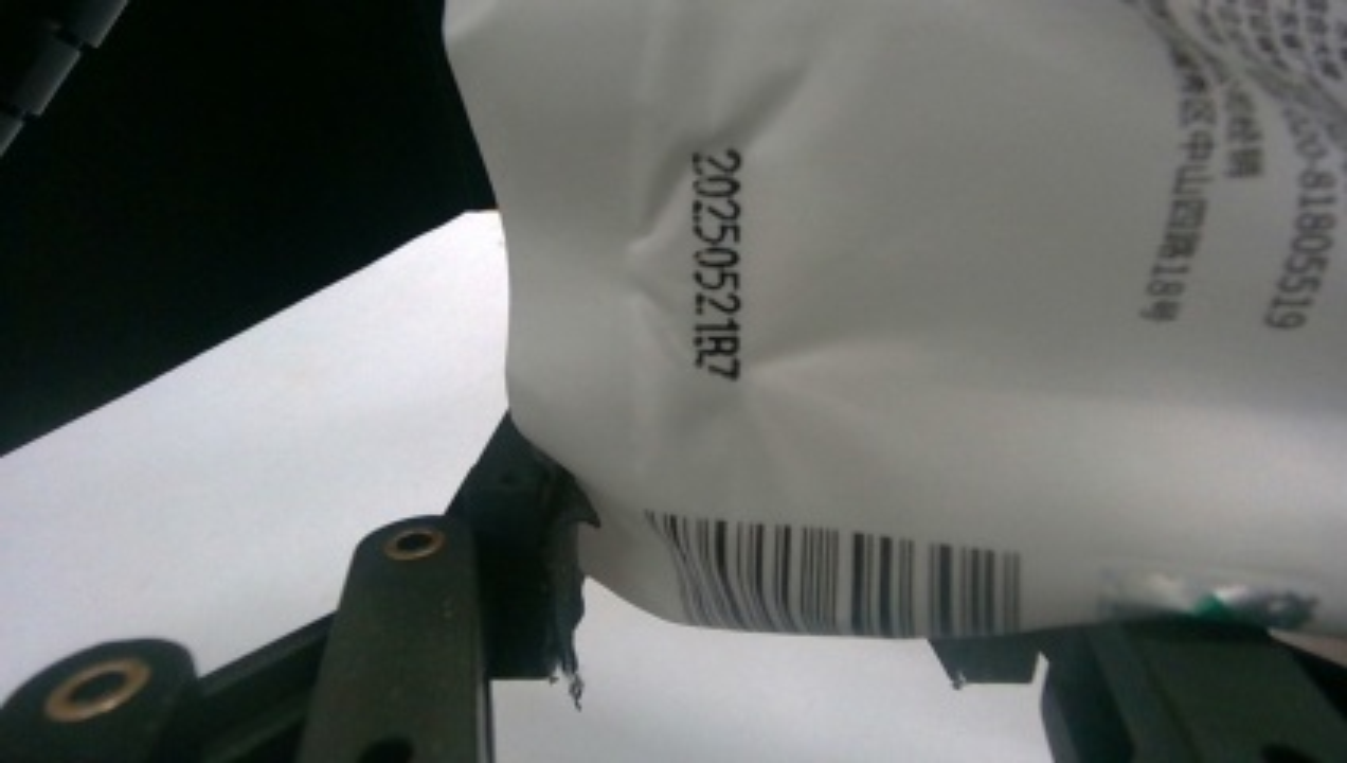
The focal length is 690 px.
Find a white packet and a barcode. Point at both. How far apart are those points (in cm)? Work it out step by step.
White packet: pixel (932, 402), depth ~ 6.5 cm
Barcode: pixel (779, 580), depth ~ 7.1 cm
Offset across the image ~ 2.3 cm
Depth offset = 7.1 - 6.5 = 0.6 cm
Distance = sqrt(offset across the image**2 + depth offset**2) = sqrt(2.3**2 + 0.6**2) = 2.4 cm
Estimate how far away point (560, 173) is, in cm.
6.9
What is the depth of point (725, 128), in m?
0.063
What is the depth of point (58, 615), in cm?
24.0
